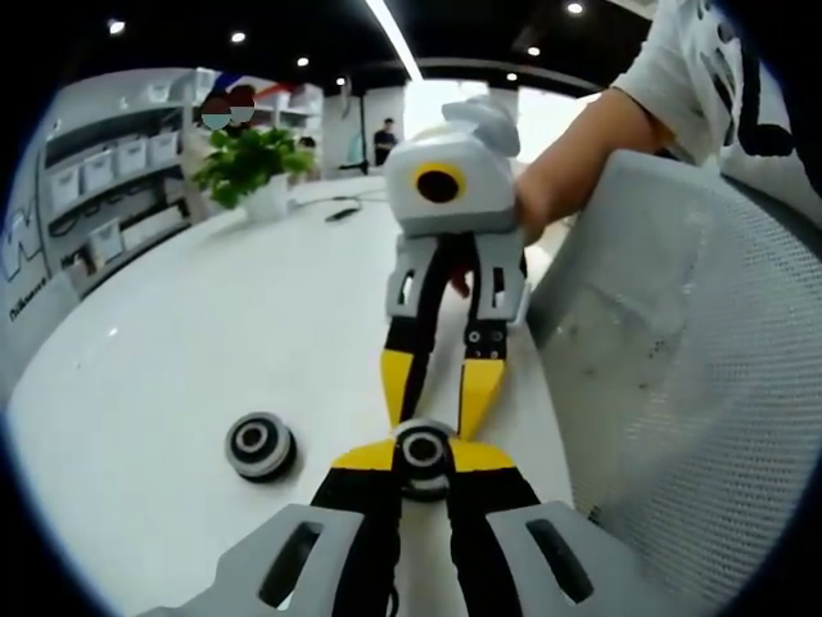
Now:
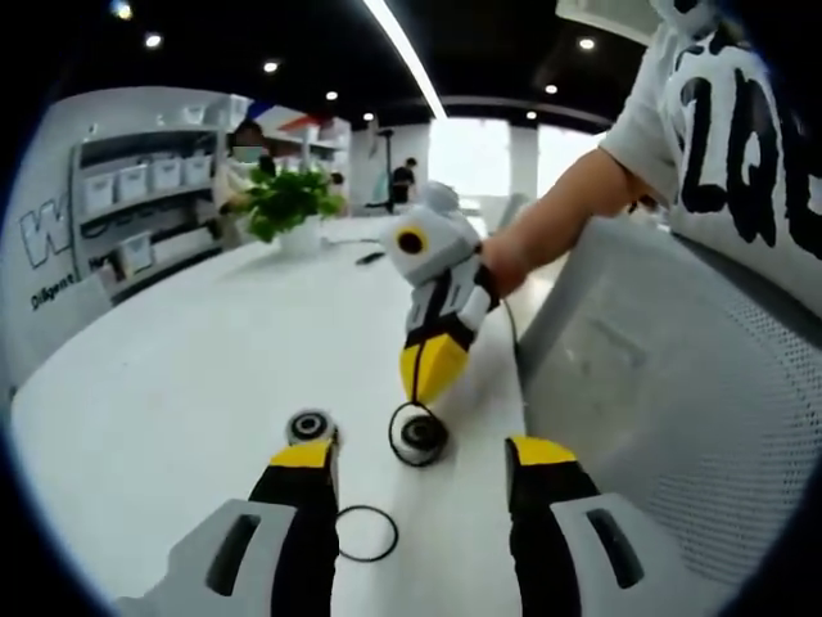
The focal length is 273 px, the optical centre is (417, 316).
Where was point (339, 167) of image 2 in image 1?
[311, 132]
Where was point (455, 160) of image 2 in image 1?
[432, 121]
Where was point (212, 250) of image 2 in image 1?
[181, 227]
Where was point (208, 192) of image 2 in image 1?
[177, 169]
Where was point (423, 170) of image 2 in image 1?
[399, 131]
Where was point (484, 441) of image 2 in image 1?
[509, 445]
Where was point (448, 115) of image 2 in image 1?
[425, 76]
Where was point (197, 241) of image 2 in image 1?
[167, 221]
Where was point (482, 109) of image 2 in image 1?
[460, 71]
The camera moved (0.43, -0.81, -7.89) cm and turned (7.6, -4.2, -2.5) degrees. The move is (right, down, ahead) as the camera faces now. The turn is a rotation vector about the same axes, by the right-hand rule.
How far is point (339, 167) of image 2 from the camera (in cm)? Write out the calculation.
Same point in image 1: (311, 132)
Lens distortion: too large to triangulate
Estimated depth ≈ 378.1 cm
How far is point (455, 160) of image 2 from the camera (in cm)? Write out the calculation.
Same point in image 1: (432, 121)
Lens distortion: too large to triangulate
Estimated depth ≈ 418.6 cm
